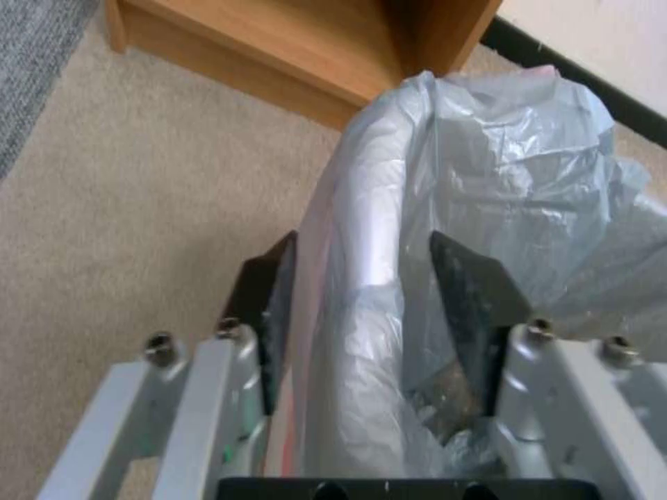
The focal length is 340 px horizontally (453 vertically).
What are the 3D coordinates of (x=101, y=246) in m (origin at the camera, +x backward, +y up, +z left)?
(-0.325, 0.002, 0.224)

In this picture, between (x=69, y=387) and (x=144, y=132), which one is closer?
(x=69, y=387)

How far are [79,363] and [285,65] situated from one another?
12.21 inches

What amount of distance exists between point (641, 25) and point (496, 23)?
0.298m

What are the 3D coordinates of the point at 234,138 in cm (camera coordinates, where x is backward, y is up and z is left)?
(-42.2, 10.4, 12.3)

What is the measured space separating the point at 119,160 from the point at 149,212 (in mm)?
56

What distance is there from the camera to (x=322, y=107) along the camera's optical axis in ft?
1.508

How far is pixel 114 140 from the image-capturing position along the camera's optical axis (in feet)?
1.203

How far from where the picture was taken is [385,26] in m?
0.502

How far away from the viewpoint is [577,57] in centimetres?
77.8

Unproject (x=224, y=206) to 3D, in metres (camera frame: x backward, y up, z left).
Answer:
(-0.385, 0.037, 0.124)

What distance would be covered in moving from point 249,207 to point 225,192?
0.030 metres

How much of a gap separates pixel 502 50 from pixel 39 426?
3.038 feet

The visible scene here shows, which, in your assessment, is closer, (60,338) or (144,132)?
(60,338)

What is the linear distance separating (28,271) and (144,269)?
0.297ft

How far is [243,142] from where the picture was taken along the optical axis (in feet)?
1.391

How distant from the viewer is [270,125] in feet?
1.472

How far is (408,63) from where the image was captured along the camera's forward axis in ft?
1.604

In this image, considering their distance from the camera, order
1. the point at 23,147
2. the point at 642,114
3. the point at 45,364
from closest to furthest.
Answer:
the point at 45,364
the point at 23,147
the point at 642,114

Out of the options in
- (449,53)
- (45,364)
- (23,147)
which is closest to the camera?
(45,364)

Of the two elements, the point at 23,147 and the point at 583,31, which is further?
the point at 583,31

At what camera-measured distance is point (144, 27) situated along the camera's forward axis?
39.5 cm

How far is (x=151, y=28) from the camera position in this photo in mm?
396
